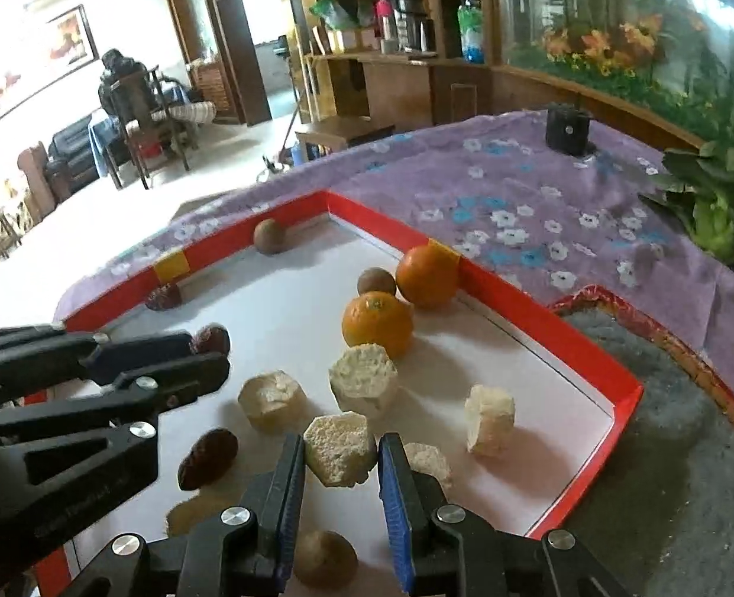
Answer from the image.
the brown kiwi near (325, 557) camera depth	3.7 inches
the pale chunk near (336, 447) depth from viewpoint	4.2 inches
the dark date near (208, 457) camera range	4.9 inches
depth of the spot at (194, 115)	99.2 inches
extra camera distance the spot at (43, 223) compared to the spot at (145, 465)	101.2 inches
measured depth of the spot at (123, 305)	8.5 inches
deeper object, the spot at (227, 486) vs the spot at (523, 341)	the spot at (523, 341)
